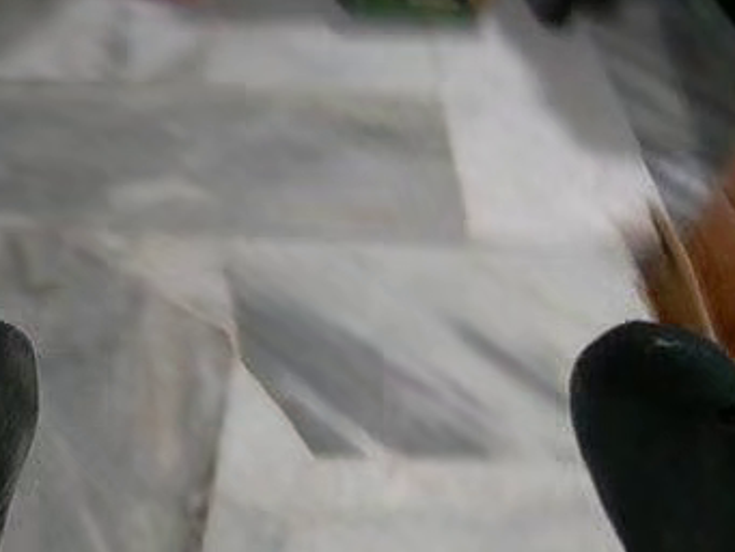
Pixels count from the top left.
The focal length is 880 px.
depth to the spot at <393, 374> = 95 cm
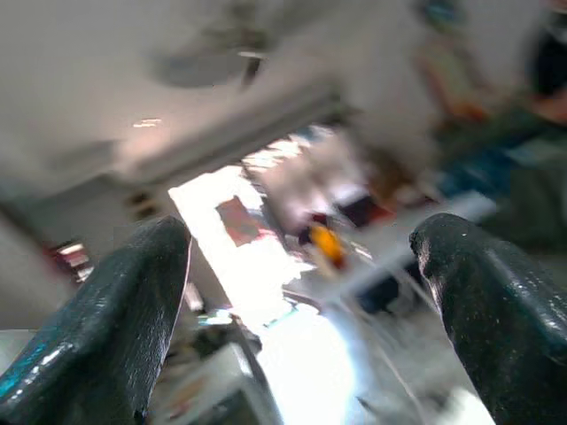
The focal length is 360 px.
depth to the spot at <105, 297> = 6 cm
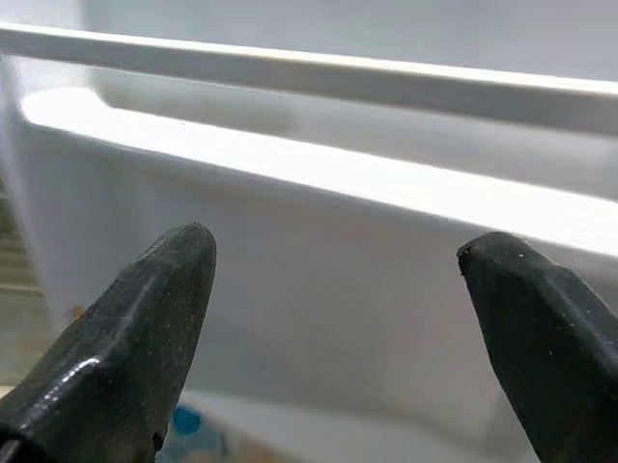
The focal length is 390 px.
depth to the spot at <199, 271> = 9 cm
